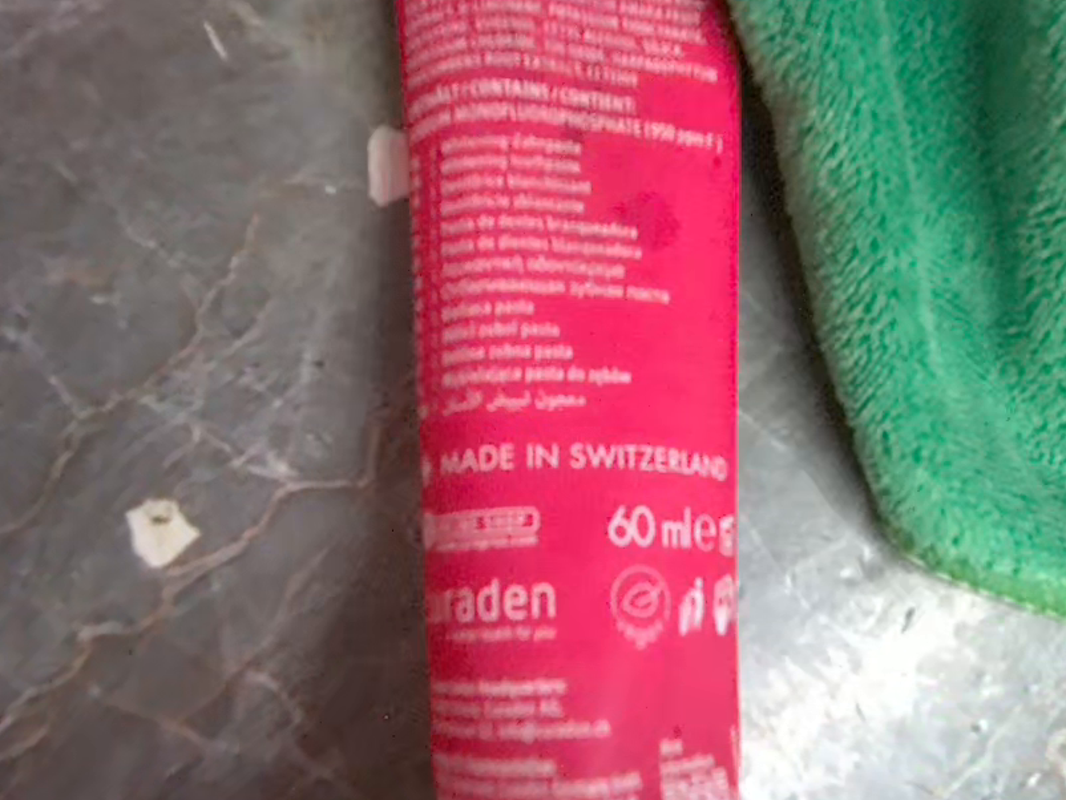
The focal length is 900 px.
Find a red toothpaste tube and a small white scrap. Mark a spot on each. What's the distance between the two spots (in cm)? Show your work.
Red toothpaste tube: at (561, 41), depth ~ 9.3 cm
Small white scrap: at (162, 534), depth ~ 10.2 cm
Offset in the image plane ~ 6.7 cm
Depth offset = 10.2 - 9.3 = 0.9 cm
Total distance = sqrt(offset in the image plane**2 + depth offset**2) = sqrt(6.7**2 + 0.9**2) = 6.8 cm
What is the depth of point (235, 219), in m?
0.105
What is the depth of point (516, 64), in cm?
9.2
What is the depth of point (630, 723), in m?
0.080
